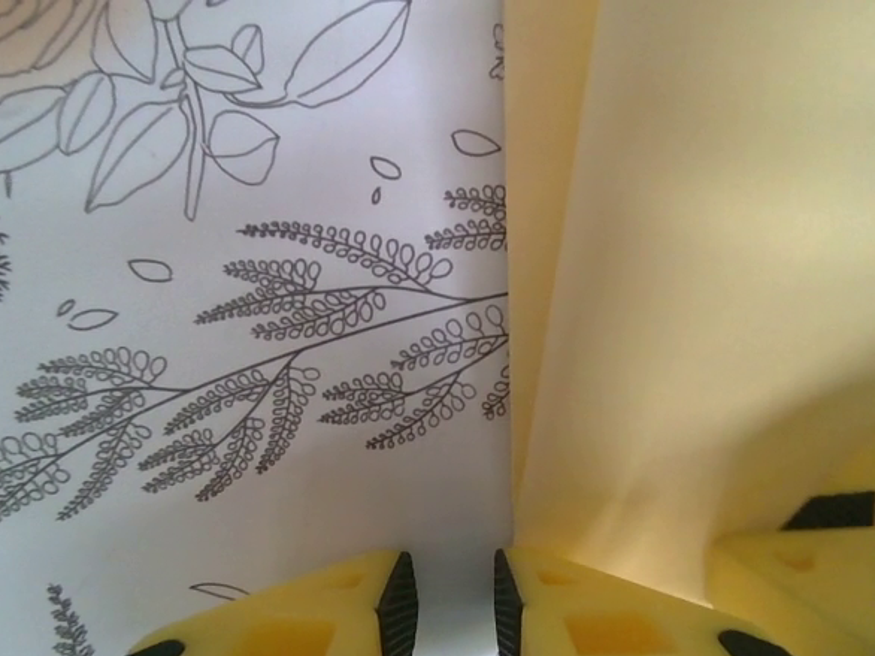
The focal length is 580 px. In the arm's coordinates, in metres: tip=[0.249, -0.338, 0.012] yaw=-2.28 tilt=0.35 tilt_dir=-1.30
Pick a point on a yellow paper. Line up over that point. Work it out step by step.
Yellow paper: pixel (729, 299)
Where the gripper would land: (452, 572)
Offset right in the picture ≈ 0.041 m
Offset up in the picture ≈ 0.043 m
Picture right, in the arm's axes = (cos(yaw), sin(yaw)) = (cos(-2.28), sin(-2.28)) = (-0.651, -0.759)
Picture up, in the arm's axes = (-sin(yaw), cos(yaw)) = (0.759, -0.651)
Move = offset right * picture right + offset up * picture up = 0.041 * (-0.651, -0.759) + 0.043 * (0.759, -0.651) = (0.006, -0.059) m
Goal = tip + move = (0.249, -0.338) + (0.006, -0.059) = (0.255, -0.397) m
Distance to move = sqrt(0.006^2 + (-0.059)^2) = 0.059 m
Lined up to begin with (within 0.02 m)? 0.059 >= 0.02, so no
